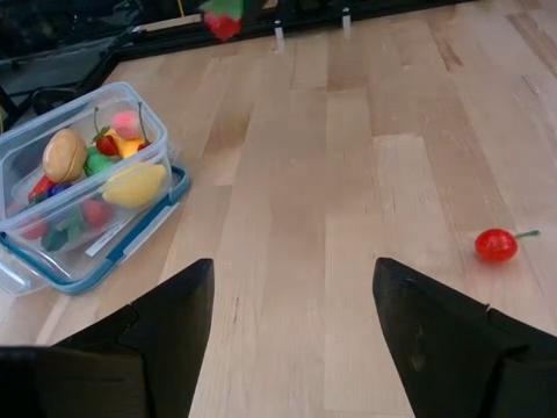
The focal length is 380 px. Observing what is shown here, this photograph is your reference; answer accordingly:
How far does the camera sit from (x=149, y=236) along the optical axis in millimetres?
342

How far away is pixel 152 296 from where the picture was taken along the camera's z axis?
78mm

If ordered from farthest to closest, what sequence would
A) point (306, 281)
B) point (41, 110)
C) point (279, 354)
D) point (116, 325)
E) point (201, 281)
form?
point (41, 110) > point (306, 281) > point (279, 354) > point (201, 281) > point (116, 325)

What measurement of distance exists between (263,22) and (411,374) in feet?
2.129

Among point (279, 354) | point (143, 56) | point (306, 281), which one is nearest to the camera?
point (279, 354)

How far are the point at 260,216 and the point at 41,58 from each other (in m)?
3.869

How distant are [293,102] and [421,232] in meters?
0.242

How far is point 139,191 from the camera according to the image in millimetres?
338

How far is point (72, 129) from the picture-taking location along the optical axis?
40.8 cm

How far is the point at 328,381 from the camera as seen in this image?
0.232 metres

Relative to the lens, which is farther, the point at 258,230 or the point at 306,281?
the point at 258,230

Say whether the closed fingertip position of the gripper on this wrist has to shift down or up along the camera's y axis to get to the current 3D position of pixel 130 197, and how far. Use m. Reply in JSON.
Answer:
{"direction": "up", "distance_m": 0.030}

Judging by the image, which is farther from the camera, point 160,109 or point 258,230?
point 160,109

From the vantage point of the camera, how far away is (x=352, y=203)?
33.2cm

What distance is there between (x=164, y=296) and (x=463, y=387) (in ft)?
0.190

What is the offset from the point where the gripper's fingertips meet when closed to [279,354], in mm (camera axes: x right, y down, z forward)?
(-3, 76, 138)

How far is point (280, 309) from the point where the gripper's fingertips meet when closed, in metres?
0.170

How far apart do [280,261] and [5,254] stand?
28.5 cm

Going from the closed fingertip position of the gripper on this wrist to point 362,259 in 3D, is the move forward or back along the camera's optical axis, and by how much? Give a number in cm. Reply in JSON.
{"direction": "forward", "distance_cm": 18.1}

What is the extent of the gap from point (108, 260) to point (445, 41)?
19.10 inches

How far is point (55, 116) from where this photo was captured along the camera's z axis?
1.296 ft

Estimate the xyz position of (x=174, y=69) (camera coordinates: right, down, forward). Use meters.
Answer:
(-0.169, -0.227, 0.601)

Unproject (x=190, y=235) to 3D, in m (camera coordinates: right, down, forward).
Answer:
(-0.080, 0.024, 0.338)

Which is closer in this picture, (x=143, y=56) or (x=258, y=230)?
(x=258, y=230)

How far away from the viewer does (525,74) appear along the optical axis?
42.0 cm

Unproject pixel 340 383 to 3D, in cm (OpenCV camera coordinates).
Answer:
(3.8, 10.6, 23.0)

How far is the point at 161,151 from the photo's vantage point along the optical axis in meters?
0.325
